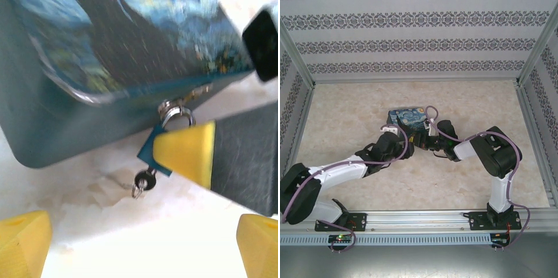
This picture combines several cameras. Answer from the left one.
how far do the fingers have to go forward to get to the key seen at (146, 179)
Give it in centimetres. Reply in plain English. The axial distance from the jaws to the key seen at (146, 179) is 4.3 centimeters.
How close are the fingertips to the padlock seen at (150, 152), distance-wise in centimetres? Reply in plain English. Distance from the claw tips to the padlock seen at (150, 152) is estimated at 5.1 centimeters.
